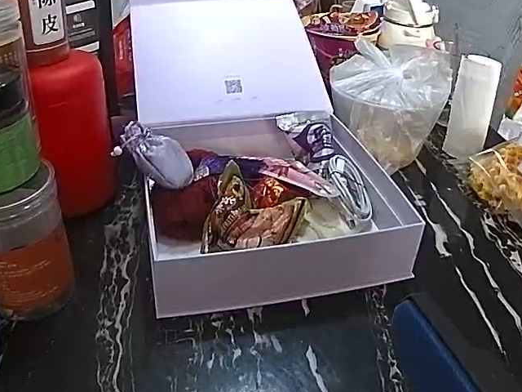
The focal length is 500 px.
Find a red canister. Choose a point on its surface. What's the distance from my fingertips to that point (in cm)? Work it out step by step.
Where the fingertips would meet: at (188, 281), depth ≈ 13.1 cm
Red canister: at (67, 90), depth ≈ 43.9 cm
Ahead = object depth - fingertip depth = 43.9 - 13.1 = 30.8 cm
Right of the fingertips ≈ -10.9 cm
Down from the fingertips ≈ -8.9 cm
Total distance = sqrt(ahead^2 + right^2 + down^2) = sqrt(30.8^2 + (-10.9)^2 + (-8.9)^2) = 33.9 cm
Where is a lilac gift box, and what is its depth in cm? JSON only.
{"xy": [221, 46], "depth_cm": 60.5}
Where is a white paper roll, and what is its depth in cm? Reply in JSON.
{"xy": [479, 75], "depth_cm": 51.6}
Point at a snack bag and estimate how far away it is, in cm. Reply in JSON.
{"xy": [515, 178], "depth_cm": 43.5}
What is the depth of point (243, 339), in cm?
35.3
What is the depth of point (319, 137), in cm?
51.4
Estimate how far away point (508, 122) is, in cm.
169.5
